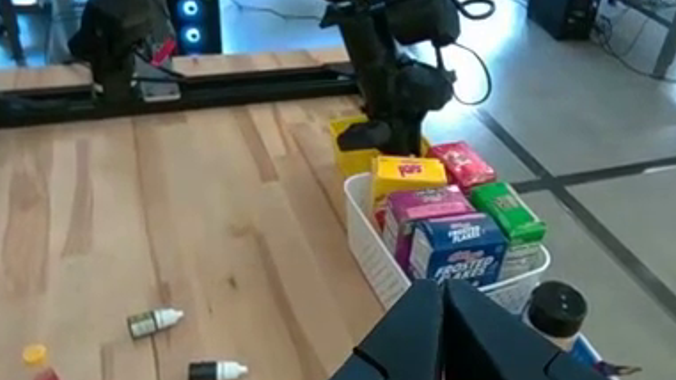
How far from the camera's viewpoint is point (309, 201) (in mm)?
718

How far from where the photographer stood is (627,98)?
9.394ft

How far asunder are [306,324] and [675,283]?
1.709 metres

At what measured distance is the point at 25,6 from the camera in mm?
3059

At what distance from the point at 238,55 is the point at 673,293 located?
1.577 meters

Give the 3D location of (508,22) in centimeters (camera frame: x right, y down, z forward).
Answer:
(108.4, -106.3, 360.5)

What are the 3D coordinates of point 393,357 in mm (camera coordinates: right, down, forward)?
(7, 21, 72)

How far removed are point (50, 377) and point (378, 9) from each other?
0.465 meters

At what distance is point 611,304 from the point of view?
172.9 centimetres

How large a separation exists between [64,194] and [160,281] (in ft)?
0.642

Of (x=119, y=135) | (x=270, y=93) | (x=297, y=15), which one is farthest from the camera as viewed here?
(x=297, y=15)

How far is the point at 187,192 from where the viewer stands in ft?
2.358

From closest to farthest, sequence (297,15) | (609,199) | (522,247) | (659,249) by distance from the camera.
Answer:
(522,247) → (659,249) → (609,199) → (297,15)

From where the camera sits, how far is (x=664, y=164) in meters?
2.390

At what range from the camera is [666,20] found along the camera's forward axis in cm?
307.1

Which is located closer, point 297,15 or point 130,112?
point 130,112

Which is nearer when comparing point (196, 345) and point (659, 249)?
point (196, 345)

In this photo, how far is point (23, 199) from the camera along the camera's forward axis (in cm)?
69.4

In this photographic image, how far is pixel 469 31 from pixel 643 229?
73.72 inches

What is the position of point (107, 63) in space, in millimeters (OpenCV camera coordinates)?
(-305, -169, 811)

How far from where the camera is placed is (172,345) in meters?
0.537

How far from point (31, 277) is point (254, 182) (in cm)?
26.5

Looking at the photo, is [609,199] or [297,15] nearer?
[609,199]
